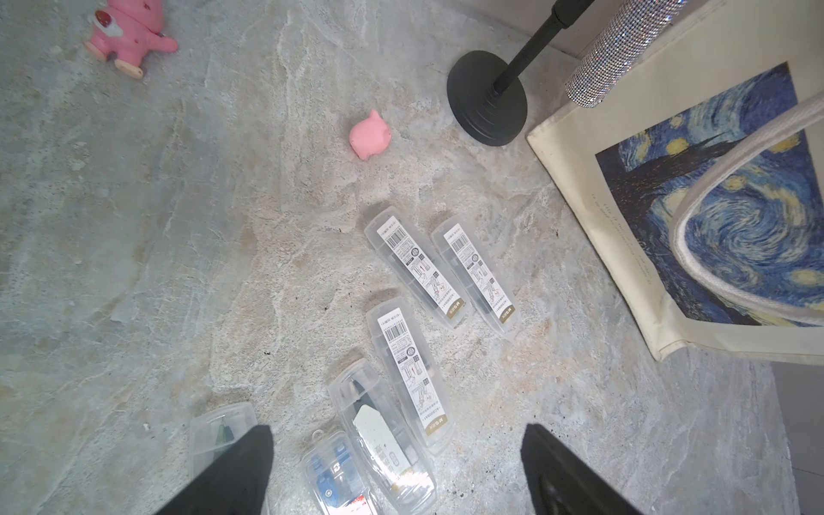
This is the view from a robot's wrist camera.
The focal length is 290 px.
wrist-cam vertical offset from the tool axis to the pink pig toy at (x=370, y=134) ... up: 7.2 centimetres
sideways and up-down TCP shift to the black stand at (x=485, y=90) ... right: 10.3 centimetres, up: 11.3 centimetres
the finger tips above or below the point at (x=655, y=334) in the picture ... below
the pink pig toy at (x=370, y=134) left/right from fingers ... left: 2.9 centimetres
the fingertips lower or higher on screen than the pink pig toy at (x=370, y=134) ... lower
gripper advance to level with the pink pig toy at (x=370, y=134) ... 24.1 centimetres
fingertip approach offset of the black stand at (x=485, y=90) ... 34.1 centimetres
